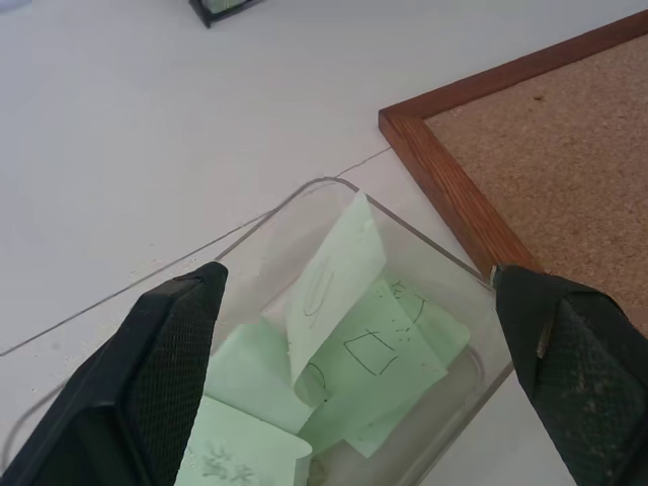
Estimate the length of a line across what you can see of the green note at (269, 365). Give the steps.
Physical size ~ 3.3 cm
Edge pixels: (248, 413), (283, 336)
Size in pixels = sqrt((283 - 248)**2 + (413 - 336)**2) = 85 px
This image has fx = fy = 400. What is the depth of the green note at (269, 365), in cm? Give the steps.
Depth = focal length * physical size / size in pixels = 400 * 3.3 / 85 = 15.5 cm
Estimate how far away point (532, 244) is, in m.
0.18
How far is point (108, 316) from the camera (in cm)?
21.1
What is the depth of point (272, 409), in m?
0.15
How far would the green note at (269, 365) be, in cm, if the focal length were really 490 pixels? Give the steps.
Depth = focal length * physical size / size in pixels = 490 * 3.3 / 85 = 19.0 cm
